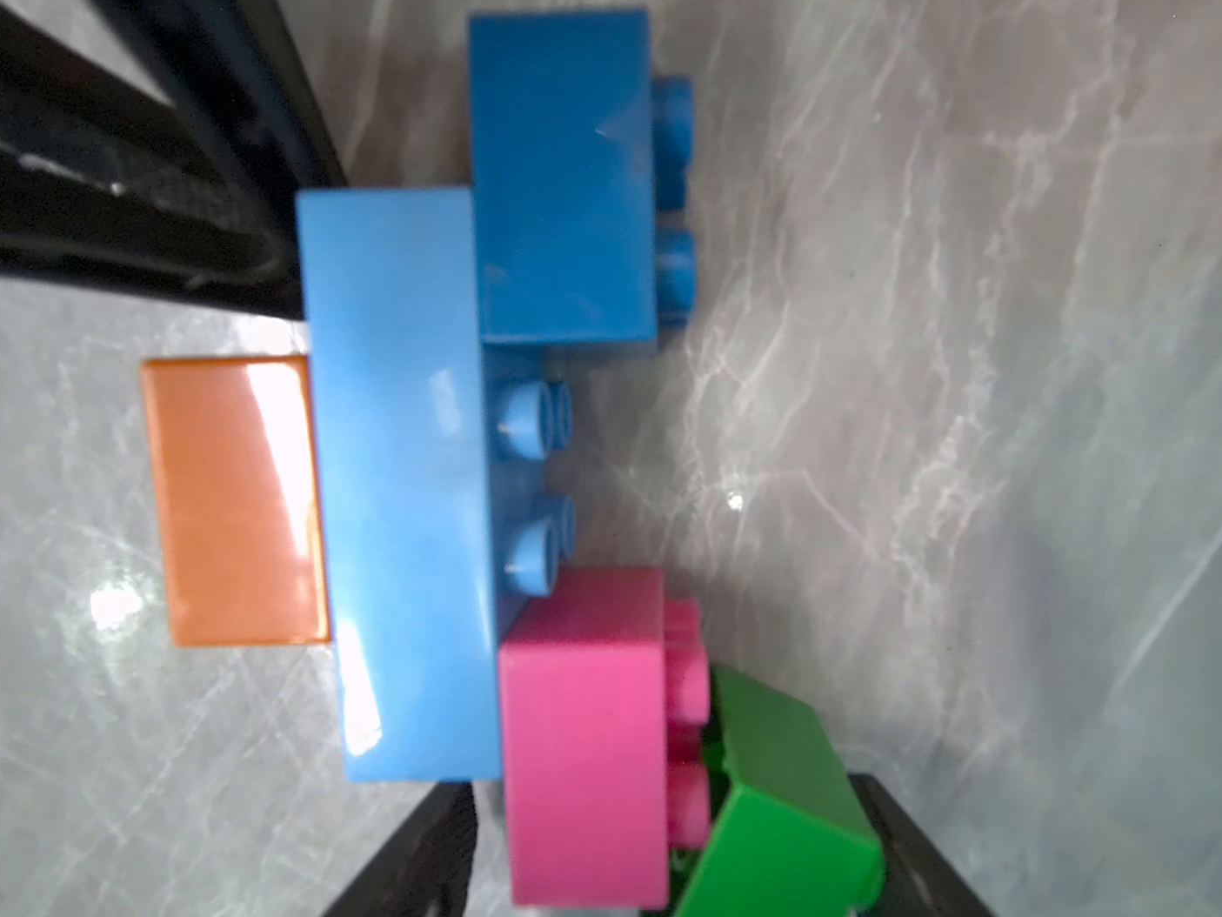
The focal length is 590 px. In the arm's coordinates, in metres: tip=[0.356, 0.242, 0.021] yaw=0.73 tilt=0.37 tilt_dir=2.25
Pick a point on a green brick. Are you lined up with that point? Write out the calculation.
Green brick: at (789, 867)
Where the gripper would land: (661, 807)
Gap right in the picture ≈ 0.016 m
Gap up in the picture ≈ 0.009 m, after correcting for the viewing angle (in raw pixels, the point is below the landing spot)
Picture right, in the arm's axes = (cos(yaw), sin(yaw)) = (cos(0.73), sin(0.73)) = (0.745, 0.667)
Picture up, in the arm's axes = (-sin(yaw), cos(yaw)) = (-0.667, 0.745)
Move = gap right · picture right + gap up · picture up = 0.016 · (0.745, 0.667) + 0.009 · (-0.667, 0.745) = (0.006, 0.017) m
Target = tip + move = (0.356, 0.242) + (0.006, 0.017) = (0.362, 0.259) m
Length of the move = √(0.006² + 0.017²) = 0.018 m
Lined up (within 0.02 m)? 0.018 < 0.02, so yes
